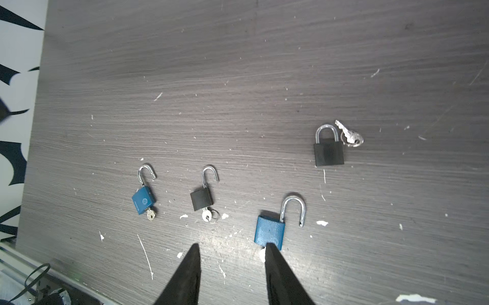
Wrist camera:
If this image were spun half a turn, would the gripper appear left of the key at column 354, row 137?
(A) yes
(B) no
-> B
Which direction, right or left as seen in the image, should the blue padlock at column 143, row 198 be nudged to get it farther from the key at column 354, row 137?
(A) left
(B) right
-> A
